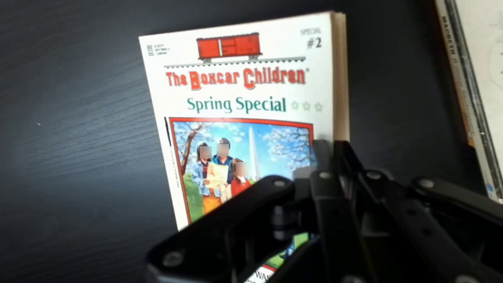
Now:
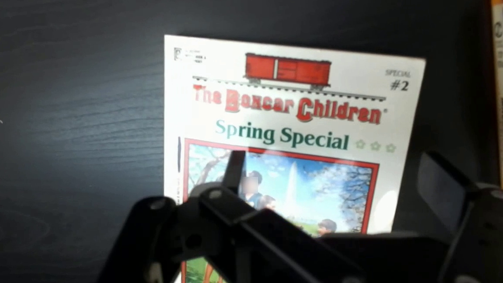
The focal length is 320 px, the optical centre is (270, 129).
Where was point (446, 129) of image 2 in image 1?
[407, 52]
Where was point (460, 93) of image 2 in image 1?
[412, 21]
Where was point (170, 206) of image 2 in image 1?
on the gripper
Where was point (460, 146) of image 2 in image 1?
[420, 63]
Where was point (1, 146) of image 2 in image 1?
[41, 146]
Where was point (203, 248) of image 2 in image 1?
on the gripper
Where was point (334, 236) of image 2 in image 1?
on the gripper
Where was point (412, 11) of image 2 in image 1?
out of view
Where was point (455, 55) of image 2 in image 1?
out of view
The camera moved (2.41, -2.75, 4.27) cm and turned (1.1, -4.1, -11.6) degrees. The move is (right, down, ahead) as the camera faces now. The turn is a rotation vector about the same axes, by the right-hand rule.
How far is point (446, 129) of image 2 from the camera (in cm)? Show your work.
Same point in image 1: (407, 52)
Lens distortion: small
With the camera's turn undone = (407, 52) rotated by (-1.1, 4.1, 11.6) degrees = (447, 88)
Shift in y = 88 - 129 = -41 px
Pixels from centre = 88 - 129 = -41 px
Depth = (focal length · move down - pixels from centre · move ahead) / shift = (320 · (-2.75) - (-41) · 4.27) / (-41) = (-880 - (-175.07)) / (-41) = -704.93 / (-41) = 17.2 cm
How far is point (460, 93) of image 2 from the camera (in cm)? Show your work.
Same point in image 1: (412, 21)
Lens distortion: small
With the camera's turn undone = (412, 21) rotated by (-1.1, 4.1, 11.6) degrees = (458, 58)
Shift in y = 58 - 93 = -35 px
Pixels from centre = 58 - 129 = -71 px
Depth = (focal length · move down - pixels from centre · move ahead) / shift = (320 · (-2.75) - (-71) · 4.27) / (-35) = (-880 - (-303.17)) / (-35) = -576.83 / (-35) = 16.5 cm
